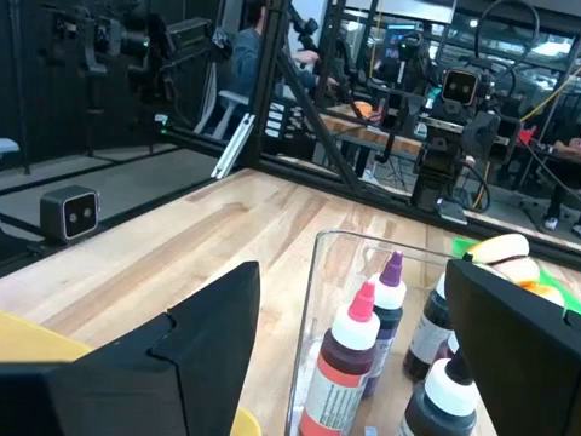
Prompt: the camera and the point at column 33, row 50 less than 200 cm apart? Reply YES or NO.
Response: NO.

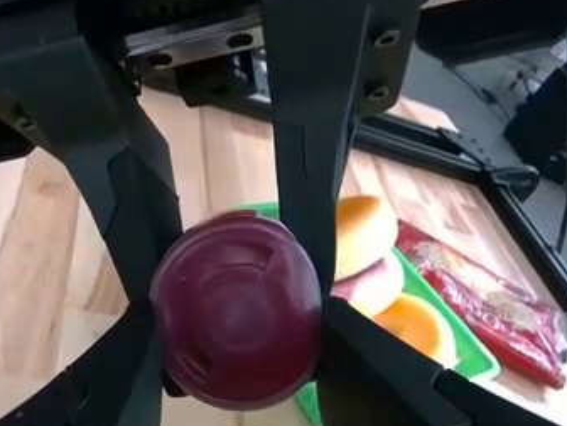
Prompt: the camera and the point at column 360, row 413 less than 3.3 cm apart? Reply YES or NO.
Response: NO.

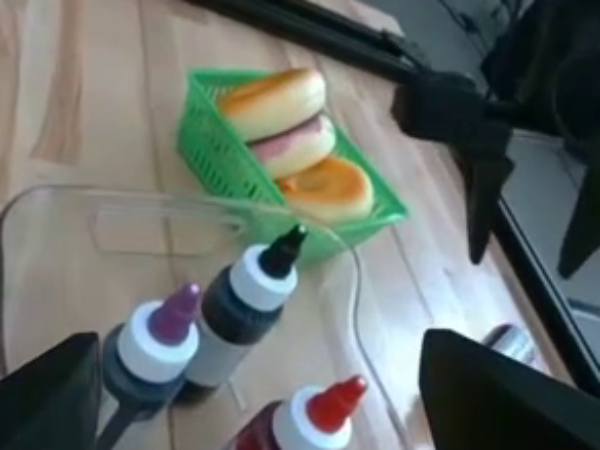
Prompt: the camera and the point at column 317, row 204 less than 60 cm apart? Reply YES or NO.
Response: YES.

